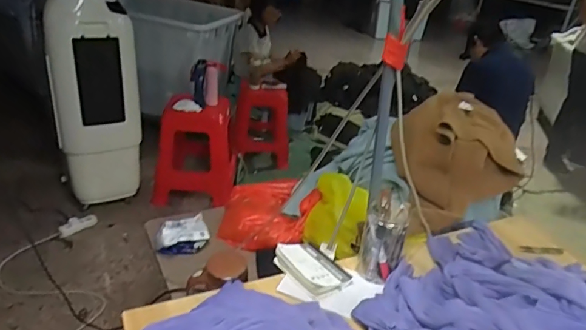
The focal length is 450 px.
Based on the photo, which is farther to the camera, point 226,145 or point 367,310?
point 226,145

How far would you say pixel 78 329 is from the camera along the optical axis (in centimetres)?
153.6

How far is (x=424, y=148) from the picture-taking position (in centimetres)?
114.1

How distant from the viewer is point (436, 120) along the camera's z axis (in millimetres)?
1153

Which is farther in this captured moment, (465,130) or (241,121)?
(241,121)

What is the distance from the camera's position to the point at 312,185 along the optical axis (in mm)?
1267

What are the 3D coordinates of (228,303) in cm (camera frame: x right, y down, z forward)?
(-10.7, 22.9, 74.3)

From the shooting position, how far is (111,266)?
70.99 inches

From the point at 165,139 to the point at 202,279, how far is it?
1.297 meters

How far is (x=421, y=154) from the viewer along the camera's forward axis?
3.744 ft

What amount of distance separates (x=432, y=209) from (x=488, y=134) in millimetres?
290

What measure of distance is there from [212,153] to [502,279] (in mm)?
1662

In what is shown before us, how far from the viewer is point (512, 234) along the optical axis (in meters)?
1.073

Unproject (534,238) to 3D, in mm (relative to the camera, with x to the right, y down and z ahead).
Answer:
(587, 179, 1090)

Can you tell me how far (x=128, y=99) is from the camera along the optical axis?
189.0 cm

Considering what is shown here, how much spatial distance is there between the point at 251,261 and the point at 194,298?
35.0cm

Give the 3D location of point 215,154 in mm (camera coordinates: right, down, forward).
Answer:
(-390, -54, 2258)

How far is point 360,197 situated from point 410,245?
15.4 centimetres

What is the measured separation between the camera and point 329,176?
1155 millimetres

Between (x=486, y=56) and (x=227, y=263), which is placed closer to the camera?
(x=227, y=263)

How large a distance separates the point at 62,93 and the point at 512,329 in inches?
66.67

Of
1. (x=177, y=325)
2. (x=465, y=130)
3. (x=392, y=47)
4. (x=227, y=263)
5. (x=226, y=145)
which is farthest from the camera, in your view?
(x=226, y=145)

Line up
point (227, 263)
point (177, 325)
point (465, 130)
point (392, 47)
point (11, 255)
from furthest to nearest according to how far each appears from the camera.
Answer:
point (11, 255) > point (465, 130) > point (227, 263) > point (392, 47) > point (177, 325)
